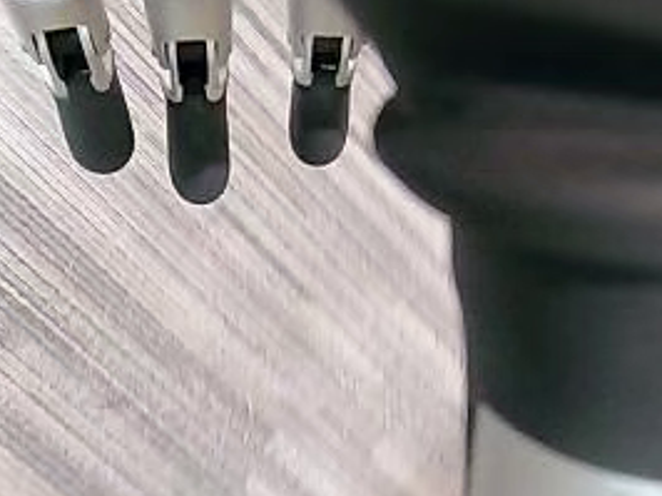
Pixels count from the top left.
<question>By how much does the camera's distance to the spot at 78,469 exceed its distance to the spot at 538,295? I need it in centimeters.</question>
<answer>49.6 centimeters</answer>
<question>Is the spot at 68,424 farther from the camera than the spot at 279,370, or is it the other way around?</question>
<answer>The spot at 279,370</answer>
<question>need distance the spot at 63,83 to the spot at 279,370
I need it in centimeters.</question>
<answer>54.7 centimeters</answer>
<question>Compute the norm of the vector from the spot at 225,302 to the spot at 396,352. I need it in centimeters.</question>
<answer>19.8 centimeters</answer>
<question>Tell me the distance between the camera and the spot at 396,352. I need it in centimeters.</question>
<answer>76.2 centimeters</answer>
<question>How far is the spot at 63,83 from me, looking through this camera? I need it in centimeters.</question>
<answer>15.1 centimeters</answer>
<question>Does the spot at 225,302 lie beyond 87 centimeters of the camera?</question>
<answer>No</answer>
